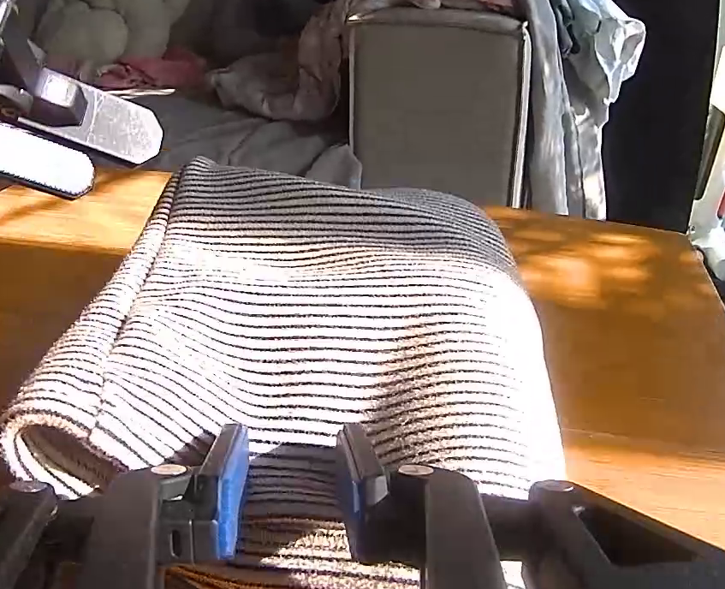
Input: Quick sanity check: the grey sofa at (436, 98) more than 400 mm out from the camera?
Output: Yes.
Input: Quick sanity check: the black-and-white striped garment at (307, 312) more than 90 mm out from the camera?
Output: Yes.
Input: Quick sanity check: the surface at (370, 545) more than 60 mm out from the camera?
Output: Yes.
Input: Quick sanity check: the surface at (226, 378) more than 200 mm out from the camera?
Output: No.
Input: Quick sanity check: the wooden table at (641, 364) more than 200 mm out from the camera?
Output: Yes.
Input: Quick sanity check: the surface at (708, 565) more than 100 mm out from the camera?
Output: No.
